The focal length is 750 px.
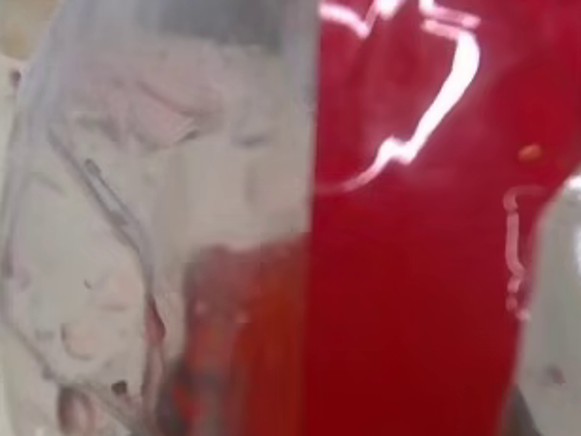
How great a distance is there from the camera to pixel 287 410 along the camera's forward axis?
0.071 meters

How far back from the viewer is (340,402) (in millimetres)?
75

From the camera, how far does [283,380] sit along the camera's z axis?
79mm

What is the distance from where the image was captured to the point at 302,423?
0.066 meters

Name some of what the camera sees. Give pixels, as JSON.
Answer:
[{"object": "red label", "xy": [449, 219]}]

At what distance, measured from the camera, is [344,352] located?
9.0 cm
